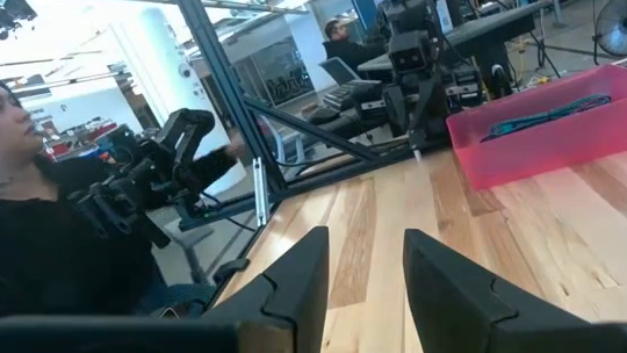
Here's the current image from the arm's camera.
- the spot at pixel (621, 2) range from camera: 2.97 m
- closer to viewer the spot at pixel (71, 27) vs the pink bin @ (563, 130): The pink bin @ (563, 130)
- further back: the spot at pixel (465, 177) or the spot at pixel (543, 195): The spot at pixel (465, 177)
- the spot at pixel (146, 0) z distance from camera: 3.58 m
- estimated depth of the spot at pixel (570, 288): 0.29 m
